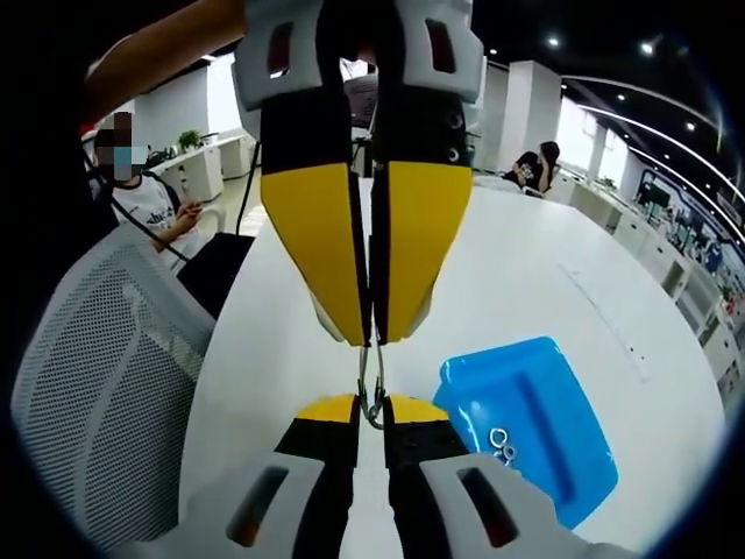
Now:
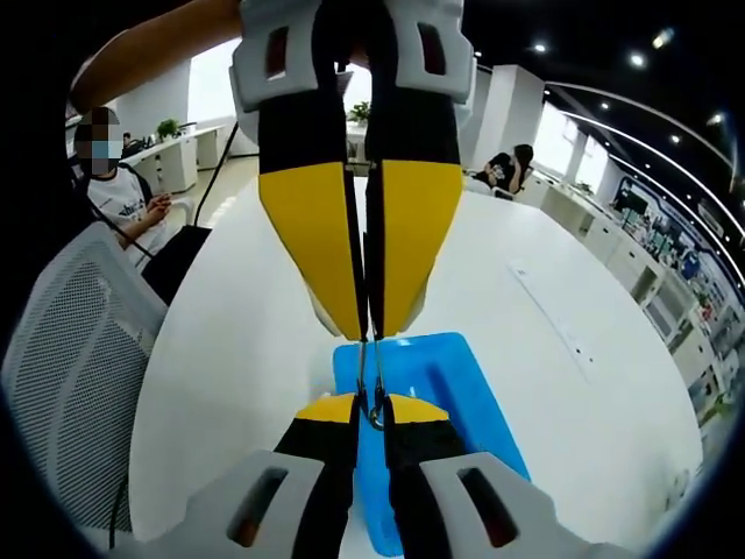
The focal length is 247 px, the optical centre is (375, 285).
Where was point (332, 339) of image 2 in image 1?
[417, 352]
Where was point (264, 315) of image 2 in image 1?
hidden
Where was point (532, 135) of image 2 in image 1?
[554, 131]
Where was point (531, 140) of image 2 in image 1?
[553, 136]
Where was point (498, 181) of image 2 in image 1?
[527, 180]
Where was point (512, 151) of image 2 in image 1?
[539, 149]
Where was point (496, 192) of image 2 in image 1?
[527, 192]
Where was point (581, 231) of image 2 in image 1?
[608, 228]
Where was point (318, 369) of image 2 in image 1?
[407, 386]
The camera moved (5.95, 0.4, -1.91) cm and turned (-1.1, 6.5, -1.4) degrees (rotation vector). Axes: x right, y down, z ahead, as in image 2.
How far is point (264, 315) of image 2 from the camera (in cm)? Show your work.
Match in image 1: hidden, so can't triangulate
Depth ≈ 26.9 cm
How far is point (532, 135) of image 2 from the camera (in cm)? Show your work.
Match in image 1: (554, 131)
Lens distortion: too large to triangulate
Depth ≈ 320.6 cm
